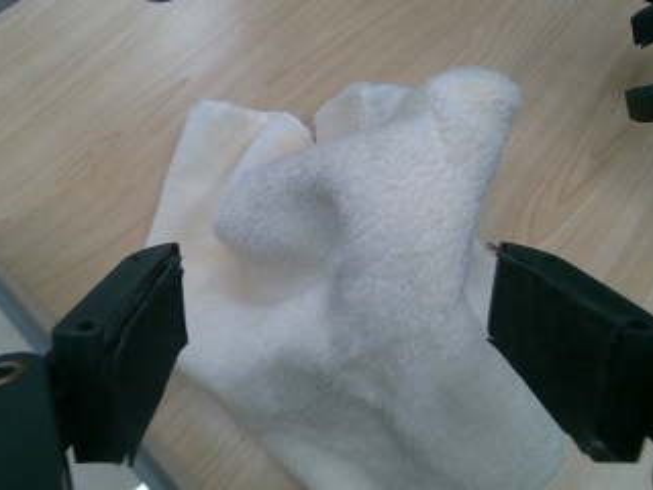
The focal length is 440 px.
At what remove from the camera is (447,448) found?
0.197 metres

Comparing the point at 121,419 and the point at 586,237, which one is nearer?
the point at 121,419

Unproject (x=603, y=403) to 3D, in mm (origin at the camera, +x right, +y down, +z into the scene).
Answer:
(43, 25, 72)

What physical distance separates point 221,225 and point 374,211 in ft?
0.267

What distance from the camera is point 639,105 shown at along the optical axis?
28.5 cm

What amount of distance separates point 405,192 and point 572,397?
0.108 m

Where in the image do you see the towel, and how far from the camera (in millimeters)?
(370, 297), 180 millimeters

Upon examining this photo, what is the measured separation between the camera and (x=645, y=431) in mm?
72

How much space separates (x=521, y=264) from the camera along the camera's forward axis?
0.091 meters

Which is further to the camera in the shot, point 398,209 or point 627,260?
point 627,260

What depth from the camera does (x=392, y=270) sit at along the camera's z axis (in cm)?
17.7

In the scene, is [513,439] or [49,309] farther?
[49,309]

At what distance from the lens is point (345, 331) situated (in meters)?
0.187

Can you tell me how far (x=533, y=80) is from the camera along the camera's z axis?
352 mm

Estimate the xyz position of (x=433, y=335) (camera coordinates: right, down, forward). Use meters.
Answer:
(0.042, 0.036, 0.179)

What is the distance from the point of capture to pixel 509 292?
0.095 metres

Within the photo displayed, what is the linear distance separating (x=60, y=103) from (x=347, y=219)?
27.7 centimetres
